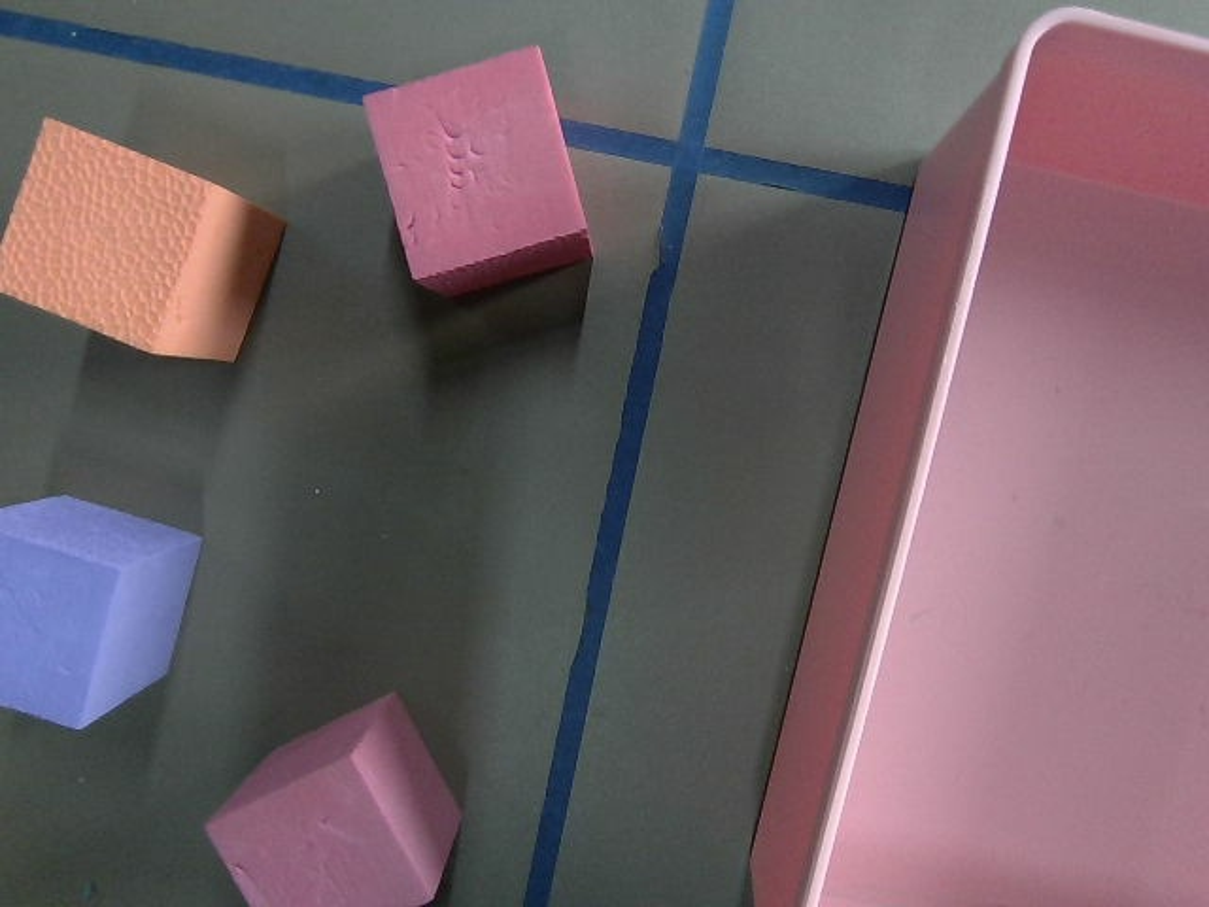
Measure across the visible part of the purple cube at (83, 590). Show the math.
Actual size ~ 8.1 cm
Edges: (49, 719), (105, 509)
Size in pixels = sqrt((105 - 49)**2 + (719 - 509)**2) = 217 px
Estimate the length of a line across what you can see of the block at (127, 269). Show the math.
Actual size ~ 6.0 cm
Edges: (102, 334), (169, 165)
Size in pixels = sqrt((169 - 102)**2 + (334 - 165)**2) = 182 px
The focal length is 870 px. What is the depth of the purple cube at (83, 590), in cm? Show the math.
Distance from the camera = focal length * actual size / size in pixels = 870 * 8.1 / 217 = 32.5 cm
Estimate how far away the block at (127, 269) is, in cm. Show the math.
Distance from the camera = focal length * actual size / size in pixels = 870 * 6.0 / 182 = 28.7 cm
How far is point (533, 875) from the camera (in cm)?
36.1
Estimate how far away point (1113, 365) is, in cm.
33.7
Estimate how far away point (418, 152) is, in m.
0.284
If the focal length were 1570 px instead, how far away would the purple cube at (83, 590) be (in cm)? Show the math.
Distance from the camera = focal length * actual size / size in pixels = 1570 * 8.1 / 217 = 58.6 cm
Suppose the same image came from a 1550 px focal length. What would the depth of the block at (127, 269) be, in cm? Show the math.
Distance from the camera = focal length * actual size / size in pixels = 1550 * 6.0 / 182 = 51.1 cm
